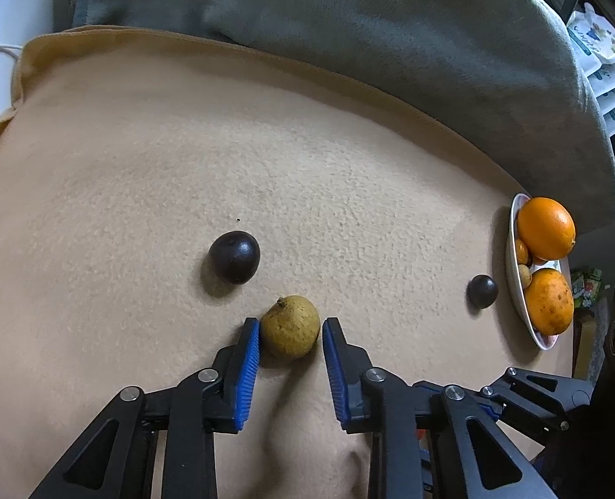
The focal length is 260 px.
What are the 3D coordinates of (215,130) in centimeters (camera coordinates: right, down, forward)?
(-5.5, -7.3, 14.2)

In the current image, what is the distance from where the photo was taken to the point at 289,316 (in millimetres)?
111

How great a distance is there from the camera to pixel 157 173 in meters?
0.122

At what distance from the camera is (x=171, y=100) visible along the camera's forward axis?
13.6 centimetres

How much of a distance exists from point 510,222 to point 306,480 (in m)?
0.265

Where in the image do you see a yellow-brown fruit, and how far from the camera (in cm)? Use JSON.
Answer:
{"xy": [290, 327], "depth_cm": 10.9}

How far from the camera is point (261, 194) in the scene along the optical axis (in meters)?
0.142

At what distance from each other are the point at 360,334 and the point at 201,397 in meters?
0.097

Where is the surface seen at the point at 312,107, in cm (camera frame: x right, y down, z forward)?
(0.5, -10.5, 17.4)

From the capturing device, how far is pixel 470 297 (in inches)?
7.16

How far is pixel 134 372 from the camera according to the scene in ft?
0.305

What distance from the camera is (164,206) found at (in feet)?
0.394

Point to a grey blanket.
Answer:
(383,38)

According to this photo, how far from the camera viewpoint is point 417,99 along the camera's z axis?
0.183 meters

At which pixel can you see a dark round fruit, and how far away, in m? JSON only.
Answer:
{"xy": [234, 256], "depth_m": 0.109}

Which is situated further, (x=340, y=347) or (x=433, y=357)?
(x=433, y=357)

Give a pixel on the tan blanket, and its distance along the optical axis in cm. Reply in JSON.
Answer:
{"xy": [168, 165], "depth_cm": 12.6}

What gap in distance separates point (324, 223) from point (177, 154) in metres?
0.094

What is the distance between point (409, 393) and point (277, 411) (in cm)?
7.4

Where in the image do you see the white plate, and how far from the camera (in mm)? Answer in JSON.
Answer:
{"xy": [514, 269], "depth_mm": 188}

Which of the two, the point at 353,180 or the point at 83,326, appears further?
the point at 353,180

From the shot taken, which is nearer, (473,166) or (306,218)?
(306,218)
